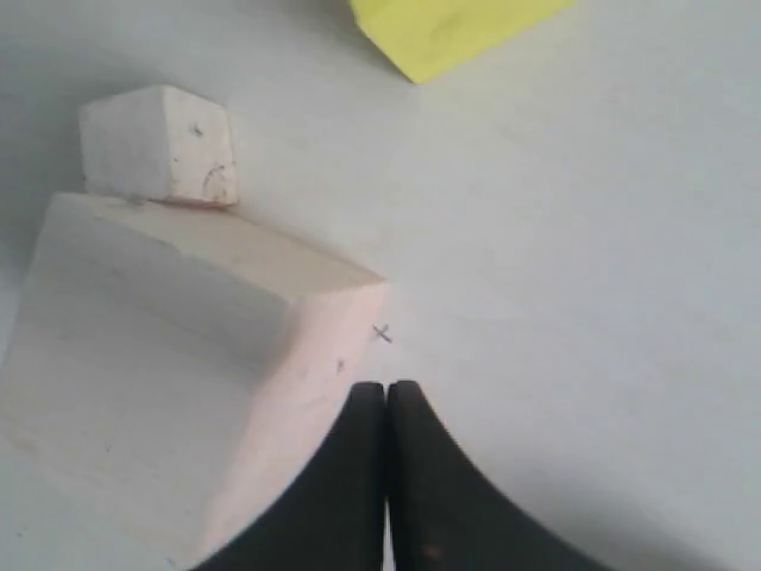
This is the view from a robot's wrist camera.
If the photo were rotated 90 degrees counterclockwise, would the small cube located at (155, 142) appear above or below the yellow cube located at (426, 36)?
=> Below.
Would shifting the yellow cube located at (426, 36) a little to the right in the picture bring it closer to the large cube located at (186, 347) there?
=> No.
